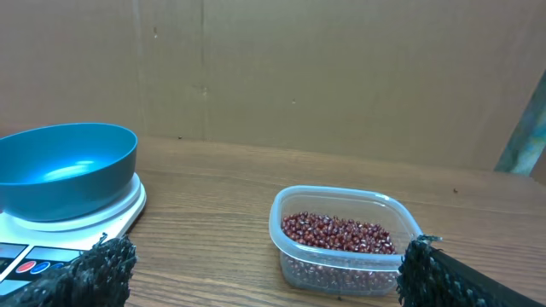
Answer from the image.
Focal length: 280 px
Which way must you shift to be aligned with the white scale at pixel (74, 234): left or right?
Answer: Left, judging by the image.
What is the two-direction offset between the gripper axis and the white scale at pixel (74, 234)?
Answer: The gripper should go 22.5 cm left and 14.4 cm down.
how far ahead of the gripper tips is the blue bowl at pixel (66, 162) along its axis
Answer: 28.1 cm in the pointing direction.
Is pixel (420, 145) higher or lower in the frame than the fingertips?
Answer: Pixel (420, 145) is higher in the frame.
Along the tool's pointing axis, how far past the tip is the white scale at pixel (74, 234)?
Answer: Around 17.2 cm forward.
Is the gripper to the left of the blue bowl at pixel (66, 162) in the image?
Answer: No.
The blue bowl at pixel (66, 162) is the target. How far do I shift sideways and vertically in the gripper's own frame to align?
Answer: The in-plane displacement from the gripper axis to the blue bowl at pixel (66, 162) amounts to 29.7 cm left and 10.8 cm down.
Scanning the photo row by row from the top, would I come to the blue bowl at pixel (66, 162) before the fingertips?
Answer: Yes.
